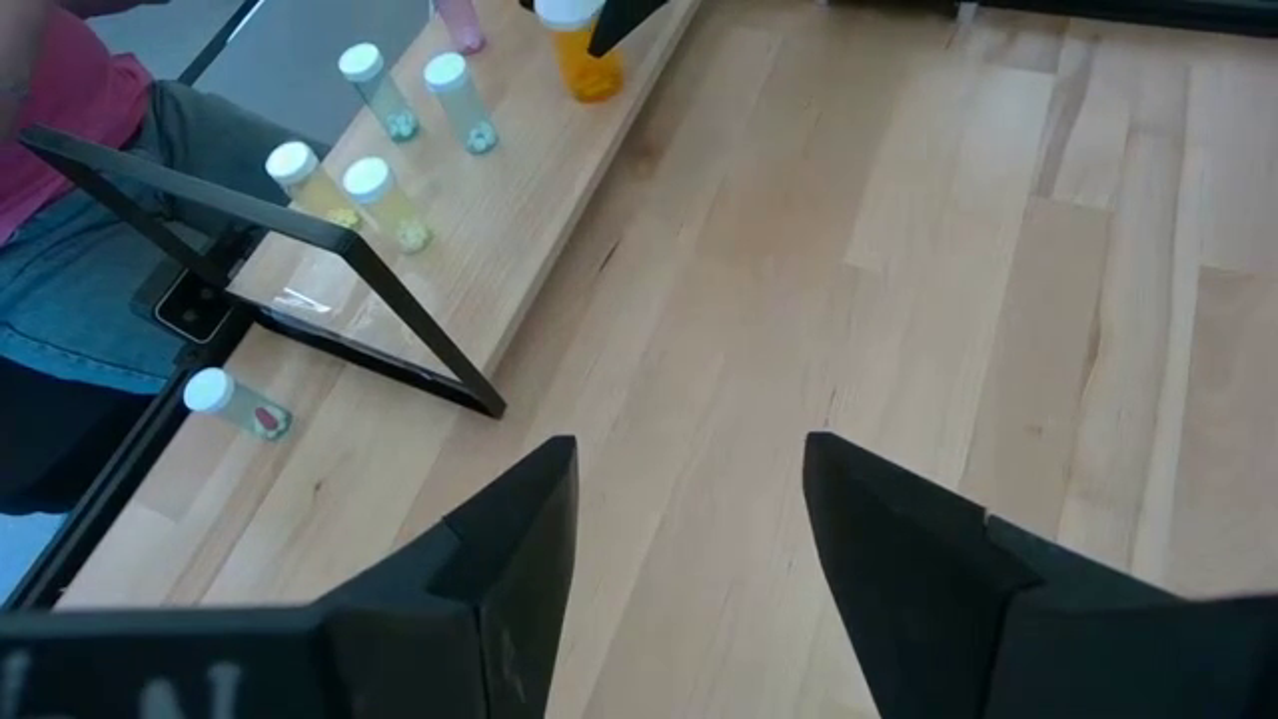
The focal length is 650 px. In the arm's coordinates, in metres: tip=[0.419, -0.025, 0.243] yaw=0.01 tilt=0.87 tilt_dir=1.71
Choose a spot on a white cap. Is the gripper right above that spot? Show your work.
White cap: pixel (210, 388)
Where the gripper would land: (734, 630)
Offset right in the picture: about -0.287 m
Offset up in the picture: about 0.126 m
Picture right, in the arm's axes = (cos(yaw), sin(yaw)) = (cos(0.01), sin(0.01)) = (1.000, 0.010)
Picture up, in the arm's axes = (-sin(yaw), cos(yaw)) = (-0.010, 1.000)
Move = offset right * picture right + offset up * picture up = -0.287 * (1.000, 0.010) + 0.126 * (-0.010, 1.000) = (-0.288, 0.123) m
Goal = tip + move = (0.419, -0.025) + (-0.288, 0.123) = (0.131, 0.098) m
Length of the move = sqrt((-0.288)^2 + 0.123^2) = 0.313 m
Lined up (within 0.02 m)? 0.313 >= 0.02, so no
